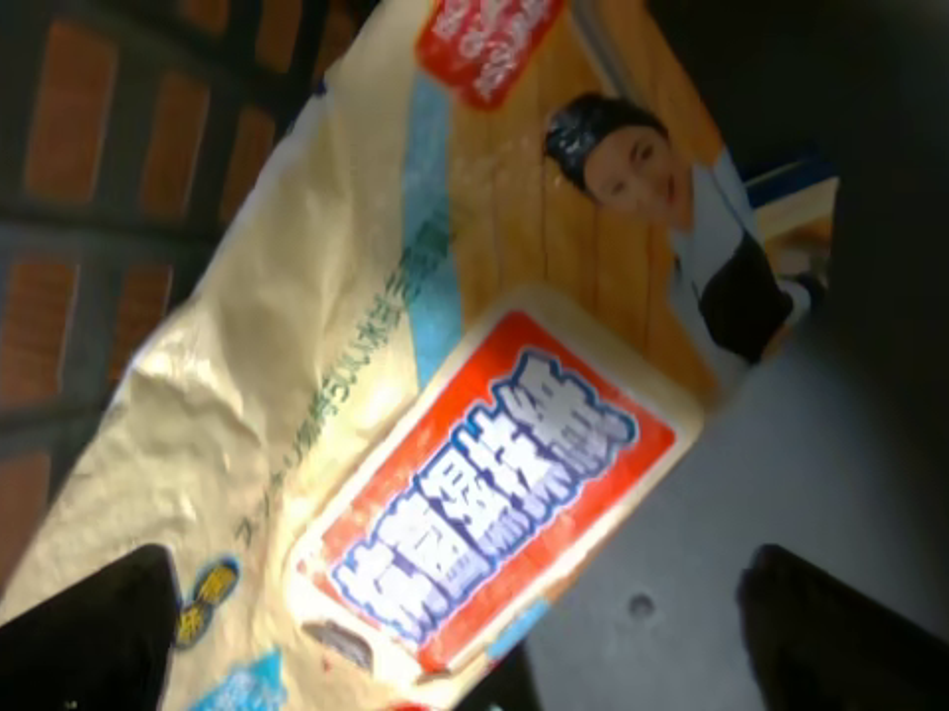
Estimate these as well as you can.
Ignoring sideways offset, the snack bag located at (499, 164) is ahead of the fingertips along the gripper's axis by 4.9 centimeters.
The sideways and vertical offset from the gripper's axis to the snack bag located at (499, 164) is 0.9 centimeters right and 5.2 centimeters up.
